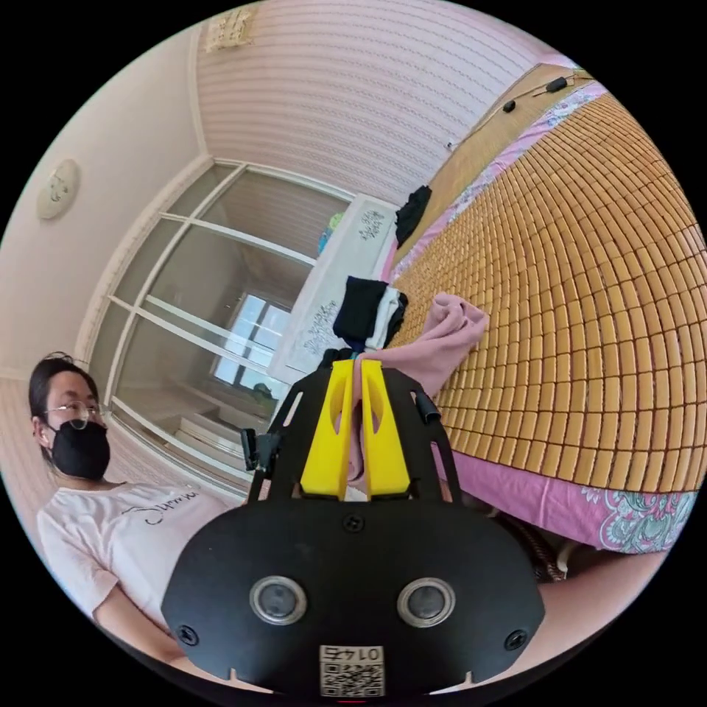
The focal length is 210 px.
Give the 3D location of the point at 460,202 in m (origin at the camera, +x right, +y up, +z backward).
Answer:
(0.430, 0.635, -0.625)

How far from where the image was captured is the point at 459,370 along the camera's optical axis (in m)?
0.39

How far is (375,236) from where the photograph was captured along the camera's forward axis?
1.43 metres

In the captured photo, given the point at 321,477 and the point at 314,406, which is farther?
the point at 314,406

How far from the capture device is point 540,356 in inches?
8.62

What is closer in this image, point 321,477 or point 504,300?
point 321,477

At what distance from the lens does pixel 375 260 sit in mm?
1415

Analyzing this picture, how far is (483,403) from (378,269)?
1.33 meters

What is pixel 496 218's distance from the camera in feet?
1.27

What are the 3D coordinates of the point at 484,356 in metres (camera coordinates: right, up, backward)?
(0.237, 0.004, -0.331)

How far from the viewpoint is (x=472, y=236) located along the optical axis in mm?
491

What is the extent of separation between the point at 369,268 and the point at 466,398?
1.29 m

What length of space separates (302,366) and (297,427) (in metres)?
1.26

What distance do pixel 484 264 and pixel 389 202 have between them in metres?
1.57

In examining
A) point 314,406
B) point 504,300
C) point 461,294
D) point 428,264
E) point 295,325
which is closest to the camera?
point 314,406

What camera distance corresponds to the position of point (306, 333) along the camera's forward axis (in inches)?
51.79

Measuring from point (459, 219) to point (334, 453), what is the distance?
855 mm

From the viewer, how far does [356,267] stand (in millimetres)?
1396

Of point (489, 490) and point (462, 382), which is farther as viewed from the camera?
point (462, 382)

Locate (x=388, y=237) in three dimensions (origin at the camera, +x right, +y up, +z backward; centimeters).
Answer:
(26.6, 95.2, -144.1)

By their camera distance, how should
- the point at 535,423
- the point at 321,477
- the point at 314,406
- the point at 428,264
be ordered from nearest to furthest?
1. the point at 321,477
2. the point at 314,406
3. the point at 535,423
4. the point at 428,264

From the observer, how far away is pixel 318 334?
1322mm

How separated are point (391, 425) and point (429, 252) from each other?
0.90 meters
